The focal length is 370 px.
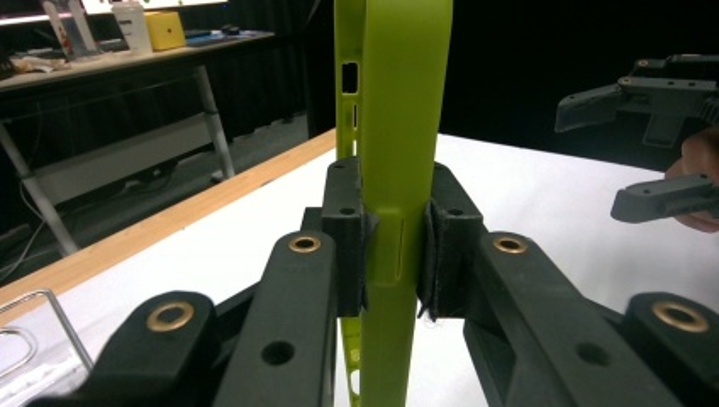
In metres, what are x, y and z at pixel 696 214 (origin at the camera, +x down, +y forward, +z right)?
(0.007, 0.254, 0.234)

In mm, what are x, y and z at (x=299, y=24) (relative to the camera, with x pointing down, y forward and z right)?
(-1197, 2443, -401)

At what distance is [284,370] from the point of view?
49 millimetres

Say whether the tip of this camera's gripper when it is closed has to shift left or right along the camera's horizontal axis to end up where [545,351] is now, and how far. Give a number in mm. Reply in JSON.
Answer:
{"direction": "right", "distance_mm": 16}

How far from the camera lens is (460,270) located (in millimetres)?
86

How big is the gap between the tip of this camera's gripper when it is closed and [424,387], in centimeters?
18.0

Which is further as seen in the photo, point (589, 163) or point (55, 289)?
point (589, 163)

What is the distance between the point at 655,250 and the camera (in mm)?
343

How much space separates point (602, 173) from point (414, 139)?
19.59 inches

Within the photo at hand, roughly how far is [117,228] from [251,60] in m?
1.27

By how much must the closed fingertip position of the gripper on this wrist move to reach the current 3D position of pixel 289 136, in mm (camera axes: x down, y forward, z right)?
(-454, 2355, -481)

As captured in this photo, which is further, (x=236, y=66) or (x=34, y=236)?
(x=236, y=66)

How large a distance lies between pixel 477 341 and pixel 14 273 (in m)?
1.95

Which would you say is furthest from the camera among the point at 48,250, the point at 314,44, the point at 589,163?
the point at 48,250

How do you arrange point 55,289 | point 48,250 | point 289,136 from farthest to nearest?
1. point 289,136
2. point 48,250
3. point 55,289

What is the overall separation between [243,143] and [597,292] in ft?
7.78

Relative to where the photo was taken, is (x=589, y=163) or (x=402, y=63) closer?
(x=402, y=63)

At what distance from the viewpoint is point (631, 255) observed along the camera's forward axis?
0.34 meters

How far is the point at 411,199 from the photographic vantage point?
0.09 metres

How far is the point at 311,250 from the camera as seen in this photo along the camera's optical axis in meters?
0.07

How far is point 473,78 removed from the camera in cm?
91.1

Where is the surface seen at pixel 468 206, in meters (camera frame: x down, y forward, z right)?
(0.000, 0.088, 0.026)

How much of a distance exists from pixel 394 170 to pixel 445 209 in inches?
0.58

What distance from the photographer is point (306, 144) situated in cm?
66.4

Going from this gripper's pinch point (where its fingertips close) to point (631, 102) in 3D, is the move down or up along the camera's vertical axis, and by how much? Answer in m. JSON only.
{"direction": "up", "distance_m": 0.070}

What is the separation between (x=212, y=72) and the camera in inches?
84.37

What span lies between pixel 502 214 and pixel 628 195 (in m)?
0.22
